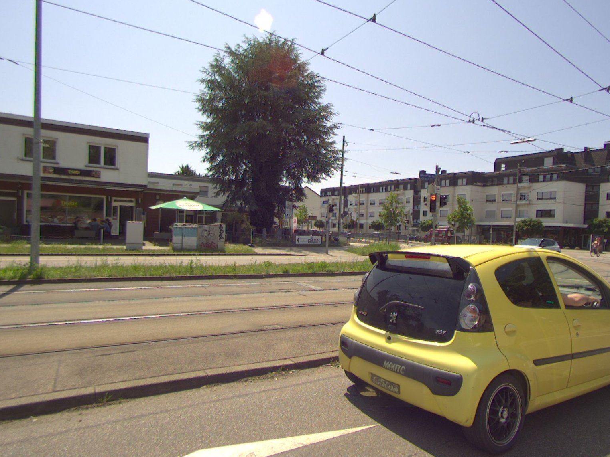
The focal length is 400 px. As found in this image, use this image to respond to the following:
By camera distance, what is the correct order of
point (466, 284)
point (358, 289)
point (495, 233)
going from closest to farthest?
point (466, 284) → point (358, 289) → point (495, 233)

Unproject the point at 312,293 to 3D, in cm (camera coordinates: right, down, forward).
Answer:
(18, 142, 892)

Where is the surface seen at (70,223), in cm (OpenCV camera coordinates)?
(-1534, -32, 2580)

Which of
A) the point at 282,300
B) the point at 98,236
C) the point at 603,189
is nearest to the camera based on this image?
the point at 282,300

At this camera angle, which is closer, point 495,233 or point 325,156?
point 325,156

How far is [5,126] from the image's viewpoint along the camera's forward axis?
22.4 metres

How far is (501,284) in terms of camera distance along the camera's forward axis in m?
3.34

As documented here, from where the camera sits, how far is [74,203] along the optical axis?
25.9 m

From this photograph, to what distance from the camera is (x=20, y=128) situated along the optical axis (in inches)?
896

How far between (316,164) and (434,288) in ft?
106

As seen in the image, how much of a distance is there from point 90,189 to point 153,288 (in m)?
21.1

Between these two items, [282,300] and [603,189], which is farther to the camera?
[603,189]

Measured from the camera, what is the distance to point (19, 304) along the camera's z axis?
6619 mm

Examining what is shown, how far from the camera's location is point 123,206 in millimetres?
31702

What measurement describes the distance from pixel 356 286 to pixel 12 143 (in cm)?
2589

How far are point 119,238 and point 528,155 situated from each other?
67497 mm

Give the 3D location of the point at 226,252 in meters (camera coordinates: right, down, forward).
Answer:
(-4.38, 1.28, 21.91)

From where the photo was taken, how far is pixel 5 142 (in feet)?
73.5

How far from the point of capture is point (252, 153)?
36486mm

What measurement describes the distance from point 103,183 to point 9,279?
17703mm

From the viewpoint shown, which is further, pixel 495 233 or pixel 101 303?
pixel 495 233

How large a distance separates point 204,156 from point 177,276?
30071 millimetres

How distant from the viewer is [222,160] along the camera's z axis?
3695cm
